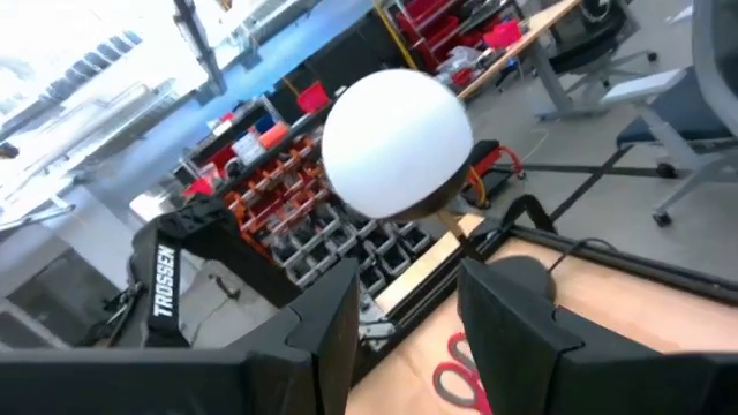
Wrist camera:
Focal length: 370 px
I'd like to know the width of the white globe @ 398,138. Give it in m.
0.185 m
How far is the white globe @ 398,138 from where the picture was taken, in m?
0.426 m
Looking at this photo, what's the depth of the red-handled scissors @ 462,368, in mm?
537 mm
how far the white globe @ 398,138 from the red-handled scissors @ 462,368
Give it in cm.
34.6 cm
